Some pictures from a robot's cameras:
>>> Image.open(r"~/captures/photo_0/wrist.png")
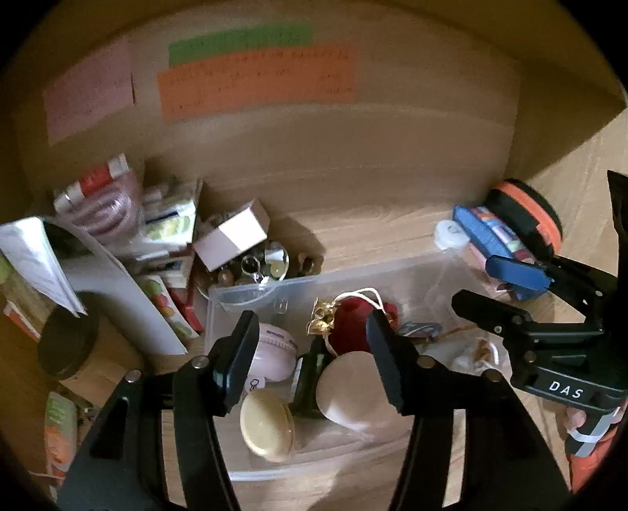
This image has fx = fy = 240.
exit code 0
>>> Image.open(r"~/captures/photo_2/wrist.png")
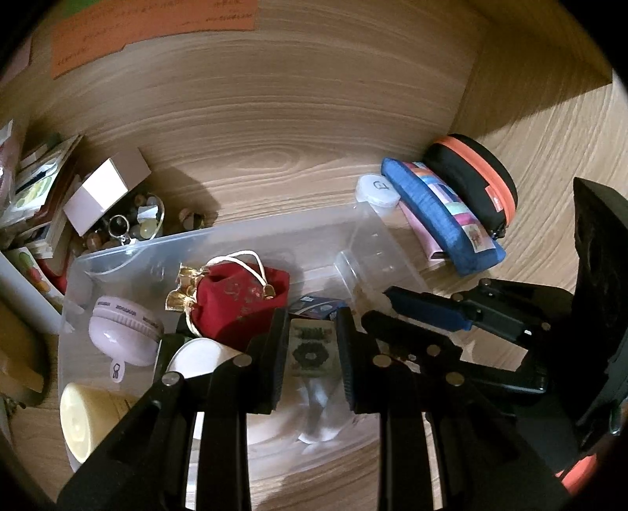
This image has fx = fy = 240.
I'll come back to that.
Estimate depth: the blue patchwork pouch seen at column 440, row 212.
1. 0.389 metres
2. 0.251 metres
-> 2.
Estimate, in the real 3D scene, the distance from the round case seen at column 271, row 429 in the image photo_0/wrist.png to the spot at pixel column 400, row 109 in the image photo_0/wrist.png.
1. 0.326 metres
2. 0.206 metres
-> 1.
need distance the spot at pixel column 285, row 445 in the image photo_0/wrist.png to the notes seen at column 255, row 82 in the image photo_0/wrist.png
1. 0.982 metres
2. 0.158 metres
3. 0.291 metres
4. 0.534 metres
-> 3.
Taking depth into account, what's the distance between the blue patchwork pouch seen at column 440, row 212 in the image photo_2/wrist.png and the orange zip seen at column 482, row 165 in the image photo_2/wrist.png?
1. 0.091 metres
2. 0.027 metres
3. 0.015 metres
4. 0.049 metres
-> 1.
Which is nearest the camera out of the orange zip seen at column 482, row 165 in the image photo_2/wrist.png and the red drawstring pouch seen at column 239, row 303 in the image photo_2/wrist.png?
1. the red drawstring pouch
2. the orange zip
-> 1.
